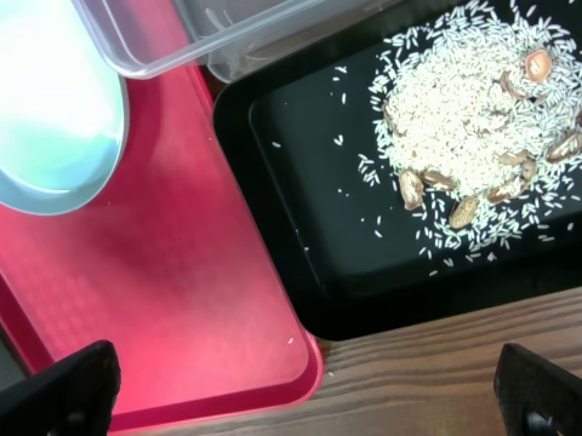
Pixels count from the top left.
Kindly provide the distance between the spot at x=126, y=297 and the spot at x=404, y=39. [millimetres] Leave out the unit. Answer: 308
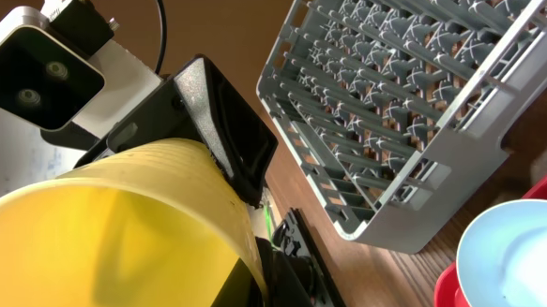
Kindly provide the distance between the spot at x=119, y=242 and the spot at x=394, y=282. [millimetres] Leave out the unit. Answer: 381
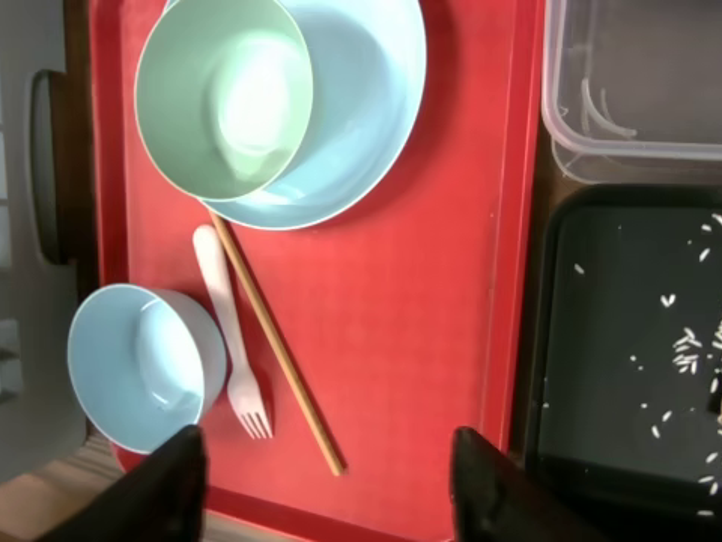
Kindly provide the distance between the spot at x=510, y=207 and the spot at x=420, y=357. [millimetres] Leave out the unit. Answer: 105
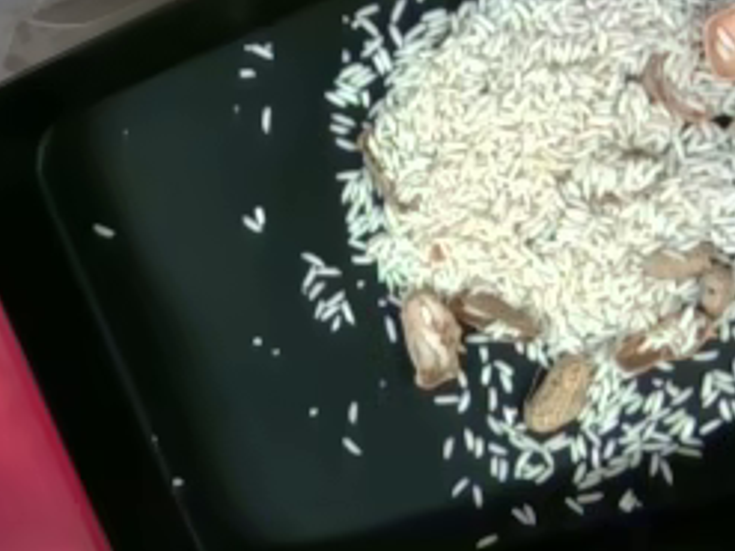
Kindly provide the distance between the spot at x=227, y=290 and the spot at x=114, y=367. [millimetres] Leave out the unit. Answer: 42
